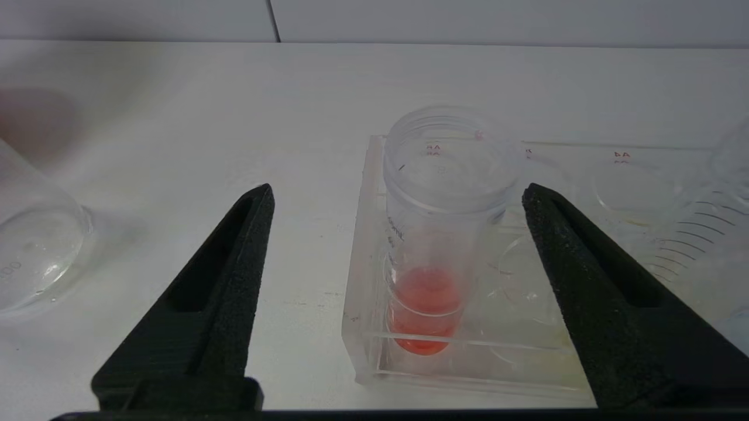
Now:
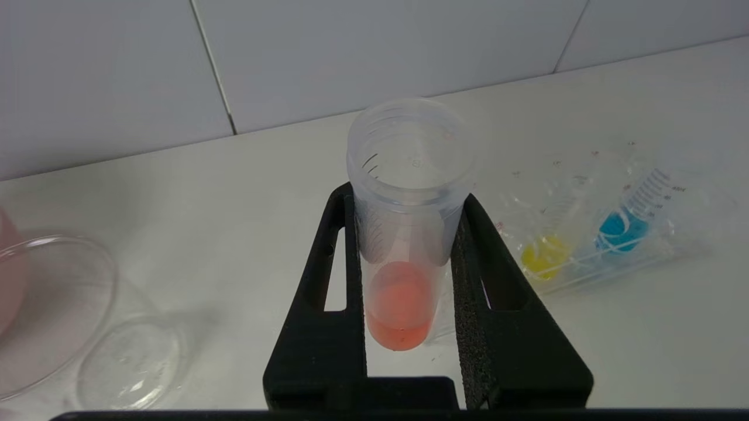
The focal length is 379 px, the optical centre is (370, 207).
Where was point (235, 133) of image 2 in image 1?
[278, 40]
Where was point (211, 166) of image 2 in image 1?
[232, 69]
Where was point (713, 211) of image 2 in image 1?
out of view
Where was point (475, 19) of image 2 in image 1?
out of view
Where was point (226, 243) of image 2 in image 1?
[197, 155]
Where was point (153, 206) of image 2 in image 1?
[152, 95]
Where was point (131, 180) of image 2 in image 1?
[149, 64]
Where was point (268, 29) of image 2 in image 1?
out of view
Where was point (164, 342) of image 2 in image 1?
[71, 241]
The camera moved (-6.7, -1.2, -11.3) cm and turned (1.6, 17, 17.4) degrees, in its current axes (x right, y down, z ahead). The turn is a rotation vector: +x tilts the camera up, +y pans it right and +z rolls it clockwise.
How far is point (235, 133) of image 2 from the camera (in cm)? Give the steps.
Match in image 1: (278, 40)
Lens distortion: small
Without the rotation = (278, 40) rotated by (-1.6, -17, -17.4) degrees = (95, 87)
Disparity in x = 95 − 235 = -140 px
Pixels from centre = 95 − 370 = -275 px
Depth = (focal length × move right − pixels from centre × move ahead) / disparity = (379 × (-6.7) − (-275) × (-11.3)) / (-140) = (-2539.3 − 3107.5) / (-140) = -5646.8 / (-140) = 40.3 cm
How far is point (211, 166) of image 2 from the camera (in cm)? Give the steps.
Match in image 1: (232, 69)
Lens distortion: small
Without the rotation = (232, 69) rotated by (-1.6, -17, -17.4) degrees = (45, 131)
Disparity in x = 45 − 211 = -166 px
Pixels from centre = 45 − 370 = -325 px
Depth = (focal length × move right − pixels from centre × move ahead) / disparity = (379 × (-6.7) − (-325) × (-11.3)) / (-166) = (-2539.3 − 3672.5) / (-166) = -6211.8 / (-166) = 37.4 cm
